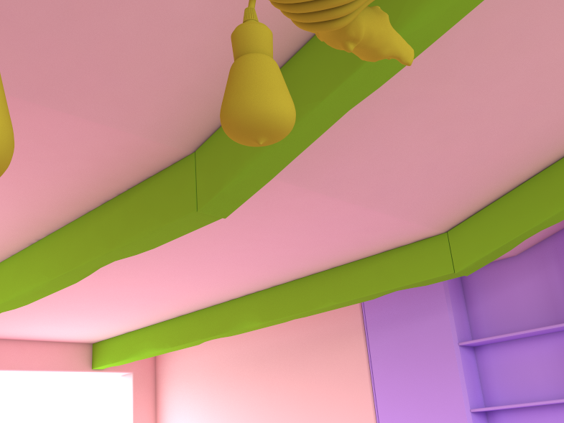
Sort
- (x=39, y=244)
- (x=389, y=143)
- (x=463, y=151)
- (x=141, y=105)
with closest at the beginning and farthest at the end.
(x=141, y=105), (x=389, y=143), (x=463, y=151), (x=39, y=244)

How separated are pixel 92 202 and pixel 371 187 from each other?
1418mm

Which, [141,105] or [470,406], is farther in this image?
[470,406]

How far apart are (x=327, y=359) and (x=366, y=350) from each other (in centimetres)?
43

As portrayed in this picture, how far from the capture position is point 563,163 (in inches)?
142

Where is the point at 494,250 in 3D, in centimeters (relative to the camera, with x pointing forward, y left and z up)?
(383, -128, -24)

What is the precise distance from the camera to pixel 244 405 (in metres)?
6.19

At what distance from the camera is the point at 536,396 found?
4.50 meters

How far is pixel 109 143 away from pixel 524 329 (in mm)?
3426

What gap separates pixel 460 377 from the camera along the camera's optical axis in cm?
466

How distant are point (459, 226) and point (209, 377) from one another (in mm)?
3608

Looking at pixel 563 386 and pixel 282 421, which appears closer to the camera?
pixel 563 386

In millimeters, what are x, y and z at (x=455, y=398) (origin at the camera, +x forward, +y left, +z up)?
(4651, -1263, -1361)

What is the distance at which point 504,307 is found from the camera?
4.78 metres

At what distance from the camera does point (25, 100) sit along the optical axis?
7.19 feet

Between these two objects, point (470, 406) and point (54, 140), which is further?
point (470, 406)

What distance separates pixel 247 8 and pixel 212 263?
137 inches

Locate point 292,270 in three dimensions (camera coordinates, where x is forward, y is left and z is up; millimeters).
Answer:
(4656, -79, -429)

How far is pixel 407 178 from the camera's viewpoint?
3.36 metres

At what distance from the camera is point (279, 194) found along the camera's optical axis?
323 cm

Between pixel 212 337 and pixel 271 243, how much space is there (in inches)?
72.0

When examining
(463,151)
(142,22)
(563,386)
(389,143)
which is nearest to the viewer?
(142,22)

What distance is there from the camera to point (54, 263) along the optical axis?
3.38 m
